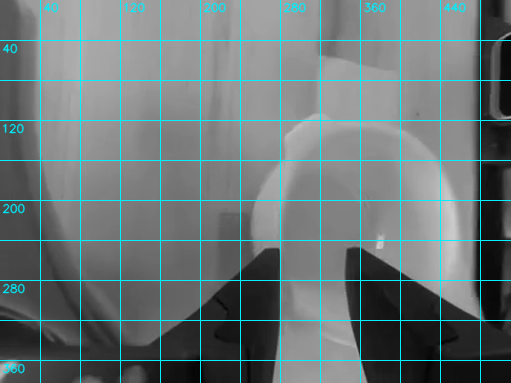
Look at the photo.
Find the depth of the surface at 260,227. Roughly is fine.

Approximately 15 centimetres

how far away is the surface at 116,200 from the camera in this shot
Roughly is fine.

Approximately 14 centimetres

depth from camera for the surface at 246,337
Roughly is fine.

Approximately 6 centimetres

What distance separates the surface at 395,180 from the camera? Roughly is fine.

Approximately 15 centimetres

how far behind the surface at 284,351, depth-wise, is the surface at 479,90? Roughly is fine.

Approximately 4 centimetres

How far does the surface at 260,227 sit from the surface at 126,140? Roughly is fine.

Approximately 6 centimetres

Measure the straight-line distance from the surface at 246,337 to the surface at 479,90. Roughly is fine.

Approximately 20 centimetres

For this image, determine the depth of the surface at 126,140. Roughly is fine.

Approximately 14 centimetres

